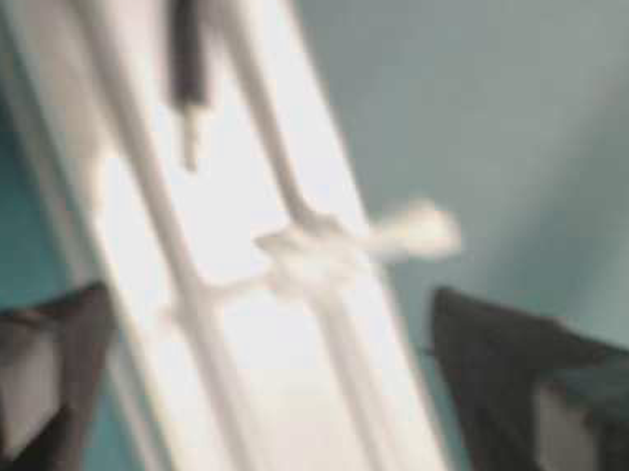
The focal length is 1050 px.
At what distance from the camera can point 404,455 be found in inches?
9.14

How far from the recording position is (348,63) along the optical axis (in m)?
0.272

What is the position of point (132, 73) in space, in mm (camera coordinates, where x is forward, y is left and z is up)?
(215, 37, 33)

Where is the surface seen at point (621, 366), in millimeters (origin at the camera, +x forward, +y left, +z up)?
(110, -32, -14)

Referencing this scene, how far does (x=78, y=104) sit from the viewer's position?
0.209 m

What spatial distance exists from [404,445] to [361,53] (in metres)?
0.102

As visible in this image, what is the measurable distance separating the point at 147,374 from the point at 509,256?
0.397ft

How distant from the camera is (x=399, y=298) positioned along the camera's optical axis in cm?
27.0

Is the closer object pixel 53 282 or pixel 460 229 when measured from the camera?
pixel 53 282

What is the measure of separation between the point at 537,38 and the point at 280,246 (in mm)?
124

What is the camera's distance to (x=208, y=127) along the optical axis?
0.221m

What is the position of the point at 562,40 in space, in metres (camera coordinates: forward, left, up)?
(0.308, -0.072, 0.057)

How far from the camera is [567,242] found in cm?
30.0

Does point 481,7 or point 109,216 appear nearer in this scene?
point 109,216

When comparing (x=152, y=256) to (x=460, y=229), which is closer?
(x=152, y=256)

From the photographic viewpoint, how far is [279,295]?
22.3 cm

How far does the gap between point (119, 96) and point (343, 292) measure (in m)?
0.062

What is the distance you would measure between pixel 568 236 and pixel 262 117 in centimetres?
11.4

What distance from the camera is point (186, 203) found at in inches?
8.53

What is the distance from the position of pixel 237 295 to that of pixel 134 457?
0.042 m

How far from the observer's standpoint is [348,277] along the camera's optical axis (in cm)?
23.0
